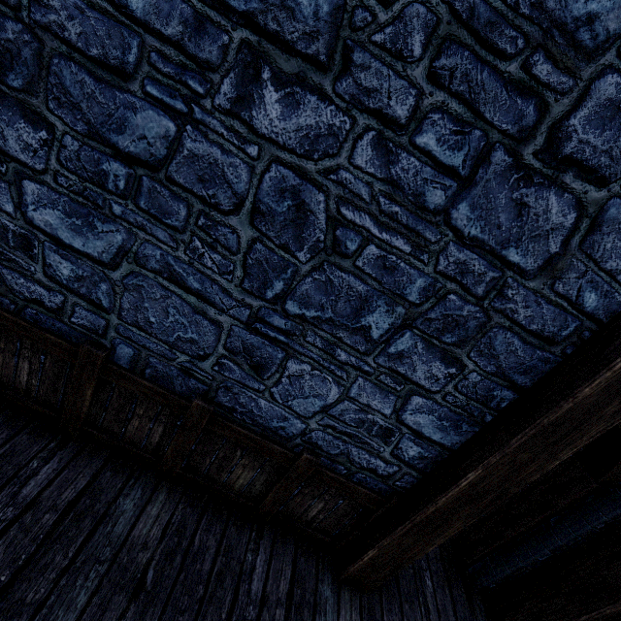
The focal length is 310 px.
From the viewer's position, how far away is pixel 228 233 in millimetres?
1968

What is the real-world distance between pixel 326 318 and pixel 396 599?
10.5 feet

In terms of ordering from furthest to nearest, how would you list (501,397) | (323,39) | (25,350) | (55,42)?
(25,350) → (501,397) → (55,42) → (323,39)

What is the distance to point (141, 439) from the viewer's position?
285 centimetres

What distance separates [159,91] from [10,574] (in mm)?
3175

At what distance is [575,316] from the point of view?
196 centimetres

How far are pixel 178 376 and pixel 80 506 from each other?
131 cm

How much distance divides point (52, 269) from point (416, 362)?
268 centimetres

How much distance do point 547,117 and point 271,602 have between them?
12.9 feet

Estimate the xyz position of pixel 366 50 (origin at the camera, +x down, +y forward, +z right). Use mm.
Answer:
(-1266, 1515, 272)

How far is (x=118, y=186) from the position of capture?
6.28ft

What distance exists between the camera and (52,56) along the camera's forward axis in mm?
1660

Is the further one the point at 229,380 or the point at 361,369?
the point at 229,380

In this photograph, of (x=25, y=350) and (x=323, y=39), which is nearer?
(x=323, y=39)

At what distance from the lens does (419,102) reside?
158 centimetres

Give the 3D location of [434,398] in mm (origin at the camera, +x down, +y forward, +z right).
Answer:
(662, 2340, 932)

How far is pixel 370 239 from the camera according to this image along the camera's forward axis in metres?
1.89

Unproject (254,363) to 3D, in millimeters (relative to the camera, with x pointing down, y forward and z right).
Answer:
(404, 2373, -426)

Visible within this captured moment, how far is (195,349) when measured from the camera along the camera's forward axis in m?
2.38

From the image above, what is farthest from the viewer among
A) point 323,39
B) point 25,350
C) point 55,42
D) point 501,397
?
point 25,350

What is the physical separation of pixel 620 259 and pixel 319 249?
5.72ft

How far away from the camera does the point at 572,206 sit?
1.71 metres
